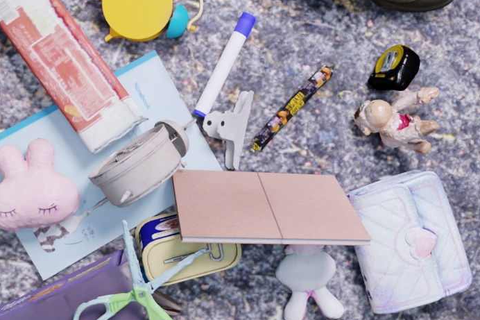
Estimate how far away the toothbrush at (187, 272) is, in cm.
78.2
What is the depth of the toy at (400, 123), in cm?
80.7
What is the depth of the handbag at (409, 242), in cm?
79.8
